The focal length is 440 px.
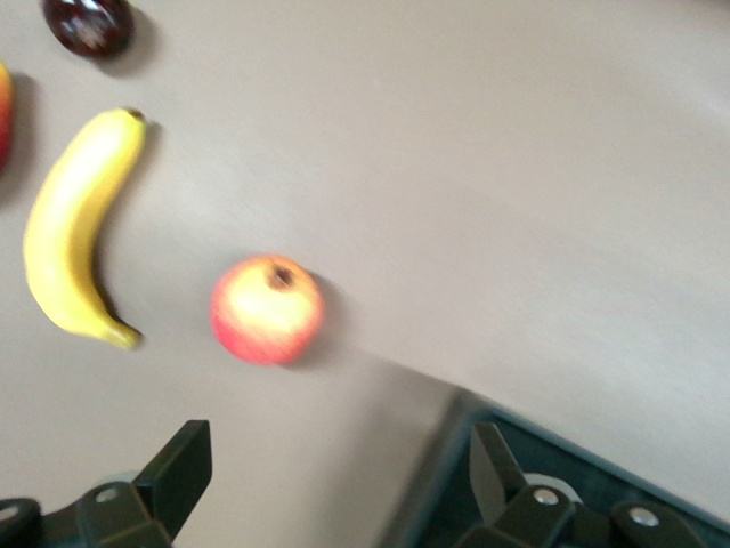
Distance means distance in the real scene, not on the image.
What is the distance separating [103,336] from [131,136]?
0.163 meters

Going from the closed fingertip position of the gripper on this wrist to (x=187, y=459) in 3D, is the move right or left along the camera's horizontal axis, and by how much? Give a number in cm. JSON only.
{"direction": "left", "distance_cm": 4.4}

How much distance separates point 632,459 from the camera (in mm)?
339

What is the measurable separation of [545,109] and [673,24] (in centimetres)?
12.0

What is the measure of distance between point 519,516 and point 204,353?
1.041 ft

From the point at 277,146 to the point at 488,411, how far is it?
26.3 centimetres

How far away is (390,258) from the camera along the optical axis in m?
0.358

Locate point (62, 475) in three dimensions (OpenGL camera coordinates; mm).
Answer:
(-258, -165, -368)

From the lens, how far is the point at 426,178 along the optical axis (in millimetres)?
359

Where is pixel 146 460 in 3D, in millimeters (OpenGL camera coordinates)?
(-185, -151, -364)

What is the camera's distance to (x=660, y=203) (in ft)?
1.134

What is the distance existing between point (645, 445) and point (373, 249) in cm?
26.0

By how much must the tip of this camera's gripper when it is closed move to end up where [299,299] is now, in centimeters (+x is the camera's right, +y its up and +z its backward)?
(-3.6, 4.8, -13.1)

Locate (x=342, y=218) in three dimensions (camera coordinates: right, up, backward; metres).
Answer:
(-0.021, 0.049, -0.362)

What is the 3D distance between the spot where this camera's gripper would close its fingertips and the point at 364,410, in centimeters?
19.5

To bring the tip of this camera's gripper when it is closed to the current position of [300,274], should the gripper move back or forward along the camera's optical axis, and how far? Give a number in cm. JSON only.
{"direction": "forward", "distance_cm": 14.0}

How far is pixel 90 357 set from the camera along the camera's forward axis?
0.372 m

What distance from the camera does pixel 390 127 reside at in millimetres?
363

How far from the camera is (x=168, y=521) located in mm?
121

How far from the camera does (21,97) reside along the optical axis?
1.266 feet

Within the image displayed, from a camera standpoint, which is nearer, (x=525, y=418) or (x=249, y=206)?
(x=525, y=418)

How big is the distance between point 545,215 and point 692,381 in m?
0.171

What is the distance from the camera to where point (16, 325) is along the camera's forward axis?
37.8 cm
